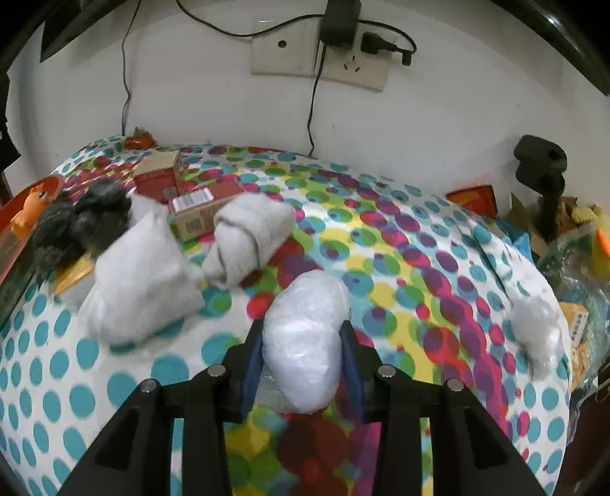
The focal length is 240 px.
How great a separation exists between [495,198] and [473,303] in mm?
212

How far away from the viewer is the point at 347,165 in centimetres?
29.7

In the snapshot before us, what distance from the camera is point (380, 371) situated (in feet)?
0.243

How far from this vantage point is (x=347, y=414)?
10.5 cm

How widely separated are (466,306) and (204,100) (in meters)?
0.408

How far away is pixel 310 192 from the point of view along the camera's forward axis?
23.9cm

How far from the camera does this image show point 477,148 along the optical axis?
0.714ft

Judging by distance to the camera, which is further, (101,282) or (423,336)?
(423,336)

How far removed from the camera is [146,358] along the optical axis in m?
0.109

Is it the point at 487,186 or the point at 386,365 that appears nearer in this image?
the point at 386,365

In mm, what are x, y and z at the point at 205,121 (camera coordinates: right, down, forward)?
(-145, -216, 287)

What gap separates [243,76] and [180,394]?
0.338 metres

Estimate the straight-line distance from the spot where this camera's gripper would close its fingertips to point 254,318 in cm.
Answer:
3.1

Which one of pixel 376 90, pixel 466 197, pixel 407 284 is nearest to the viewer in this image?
pixel 407 284

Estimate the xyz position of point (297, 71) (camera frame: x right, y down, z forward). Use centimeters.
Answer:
(-0.4, -23.2, 21.2)

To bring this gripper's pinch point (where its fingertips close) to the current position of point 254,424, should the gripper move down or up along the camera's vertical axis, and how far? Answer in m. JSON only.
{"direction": "down", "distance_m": 0.045}

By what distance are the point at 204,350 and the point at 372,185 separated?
25.4 centimetres

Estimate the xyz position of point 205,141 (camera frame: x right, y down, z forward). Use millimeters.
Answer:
(-152, -194, 313)

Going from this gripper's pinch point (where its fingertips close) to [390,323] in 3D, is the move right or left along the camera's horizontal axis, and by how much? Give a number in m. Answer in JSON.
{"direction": "right", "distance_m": 0.059}

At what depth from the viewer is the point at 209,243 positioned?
0.578 ft

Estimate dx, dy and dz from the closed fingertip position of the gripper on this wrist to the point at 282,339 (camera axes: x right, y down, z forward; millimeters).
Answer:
(-8, -6, -40)

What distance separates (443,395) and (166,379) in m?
0.134

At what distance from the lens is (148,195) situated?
0.187 meters

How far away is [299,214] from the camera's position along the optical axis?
0.213m

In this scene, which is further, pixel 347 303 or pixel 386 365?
pixel 347 303

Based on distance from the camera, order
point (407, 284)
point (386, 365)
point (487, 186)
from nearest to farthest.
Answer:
point (386, 365) < point (407, 284) < point (487, 186)

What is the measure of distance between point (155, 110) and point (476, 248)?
0.517m
